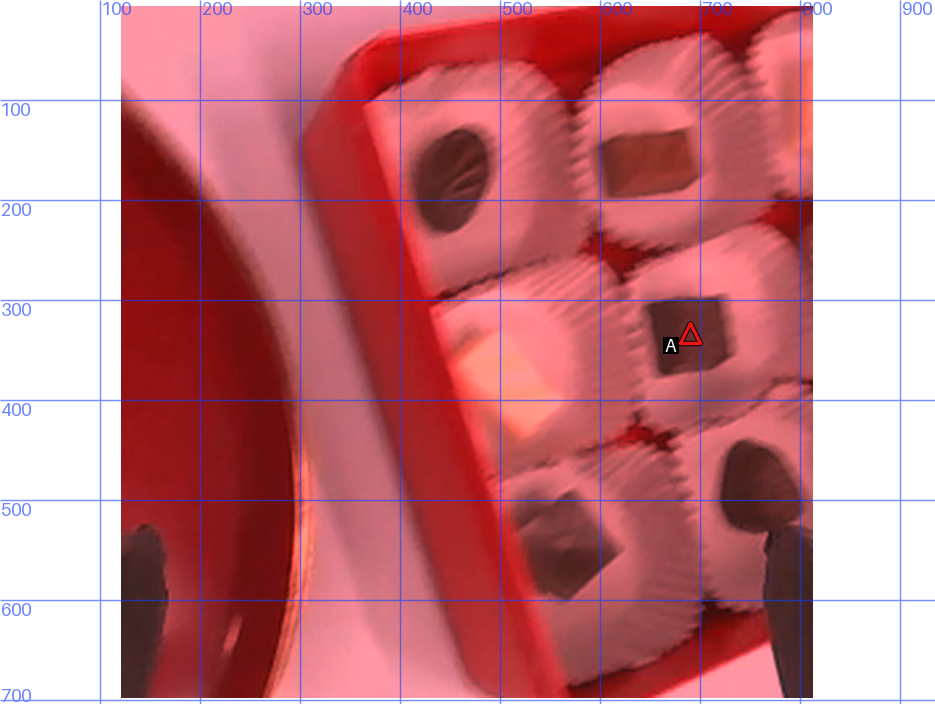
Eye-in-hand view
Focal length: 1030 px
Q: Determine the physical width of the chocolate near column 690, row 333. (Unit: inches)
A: 1.0
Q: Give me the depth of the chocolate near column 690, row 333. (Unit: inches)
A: 14.2
